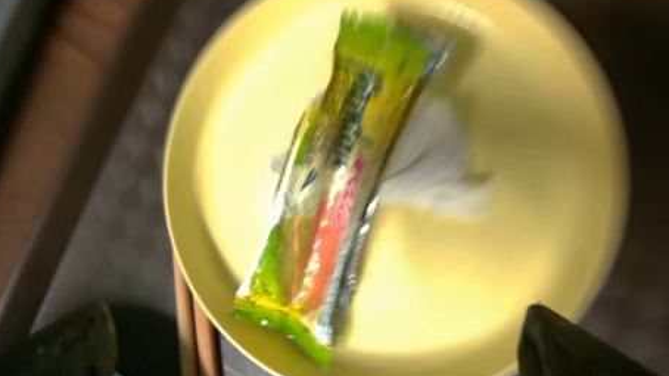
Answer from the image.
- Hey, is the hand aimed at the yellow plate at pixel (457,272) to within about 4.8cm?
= No
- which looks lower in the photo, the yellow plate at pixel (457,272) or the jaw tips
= The jaw tips
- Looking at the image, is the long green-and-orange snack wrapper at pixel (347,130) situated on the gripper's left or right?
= right
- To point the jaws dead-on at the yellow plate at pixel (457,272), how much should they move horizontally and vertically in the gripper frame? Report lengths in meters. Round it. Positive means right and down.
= [0.06, 0.05]
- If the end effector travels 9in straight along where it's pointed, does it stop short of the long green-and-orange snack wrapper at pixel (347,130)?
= No
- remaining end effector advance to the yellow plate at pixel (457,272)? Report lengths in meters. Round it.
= 0.09
